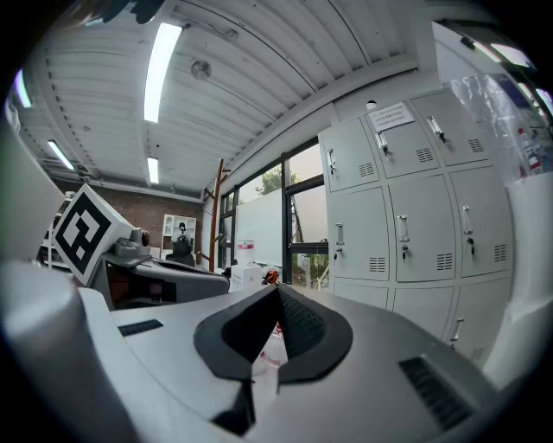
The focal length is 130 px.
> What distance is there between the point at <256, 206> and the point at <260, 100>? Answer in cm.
That's roughly 176.9 cm.
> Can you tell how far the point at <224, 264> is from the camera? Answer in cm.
Approximately 341.4 cm.
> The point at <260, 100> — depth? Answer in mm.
1361 mm.
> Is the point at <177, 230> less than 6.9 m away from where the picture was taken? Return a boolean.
true
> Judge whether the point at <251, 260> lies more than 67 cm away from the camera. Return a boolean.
true
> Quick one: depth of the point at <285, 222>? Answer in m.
Looks like 1.810 m.
